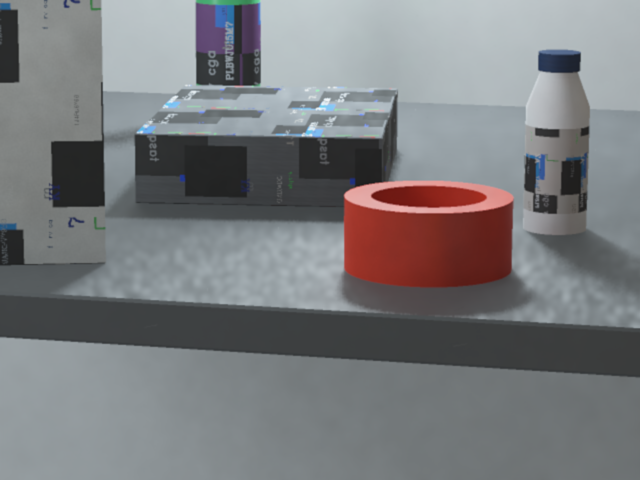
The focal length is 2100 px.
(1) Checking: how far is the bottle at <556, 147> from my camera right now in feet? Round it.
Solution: 5
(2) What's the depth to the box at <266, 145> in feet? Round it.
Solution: 5
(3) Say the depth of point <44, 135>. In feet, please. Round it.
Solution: 4
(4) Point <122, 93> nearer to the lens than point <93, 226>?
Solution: No
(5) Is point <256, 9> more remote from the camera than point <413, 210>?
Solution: Yes
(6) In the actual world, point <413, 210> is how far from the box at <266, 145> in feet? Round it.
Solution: 1
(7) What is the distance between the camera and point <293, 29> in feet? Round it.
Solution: 7
